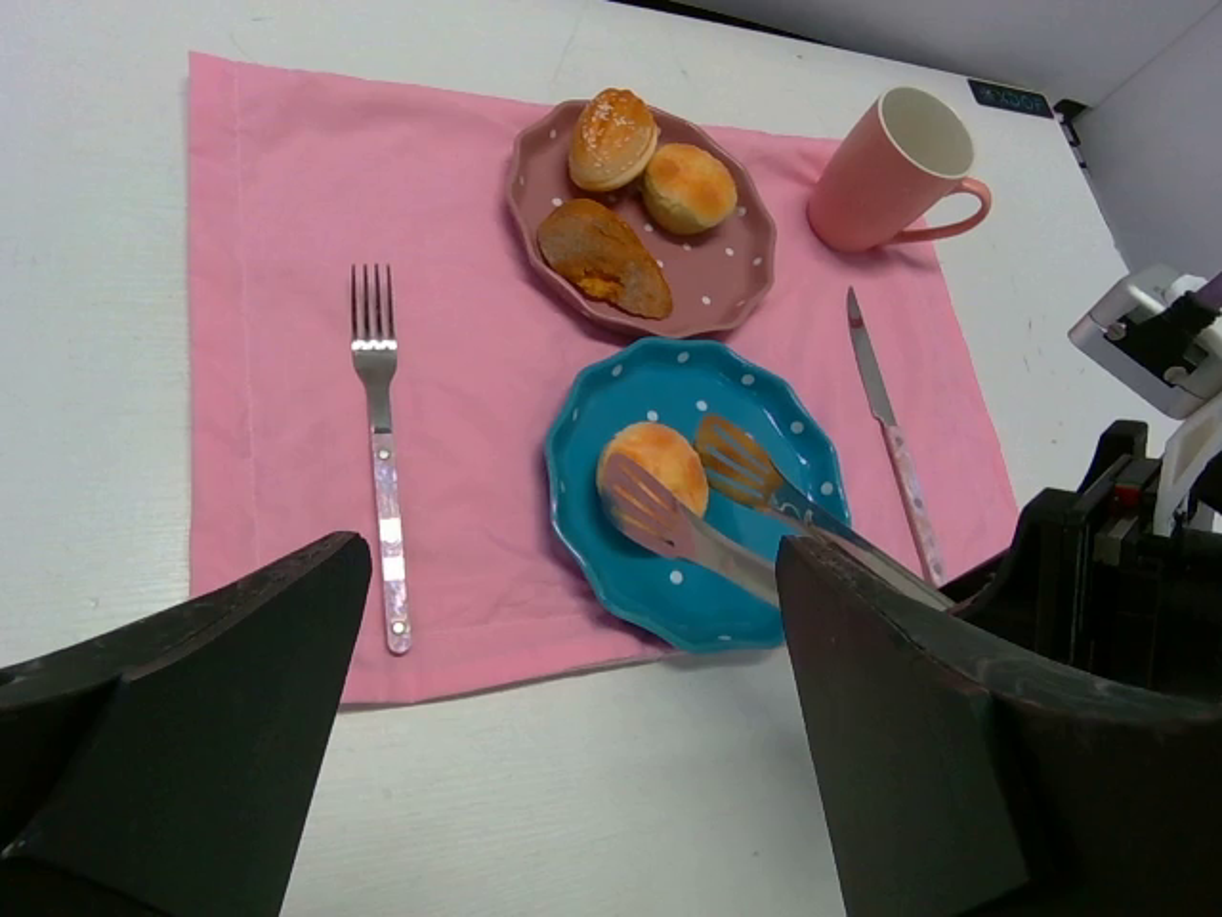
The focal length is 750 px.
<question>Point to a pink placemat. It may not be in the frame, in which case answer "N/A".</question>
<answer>(289,230)</answer>
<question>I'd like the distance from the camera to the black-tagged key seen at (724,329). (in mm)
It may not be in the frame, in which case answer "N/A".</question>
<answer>N/A</answer>
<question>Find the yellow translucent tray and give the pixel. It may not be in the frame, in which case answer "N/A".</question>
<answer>N/A</answer>
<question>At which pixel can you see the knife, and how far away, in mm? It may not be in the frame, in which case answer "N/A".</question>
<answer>(894,447), 524 mm</answer>
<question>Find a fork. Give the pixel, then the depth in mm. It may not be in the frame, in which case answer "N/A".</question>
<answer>(384,461), 401 mm</answer>
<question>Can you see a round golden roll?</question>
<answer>yes</answer>
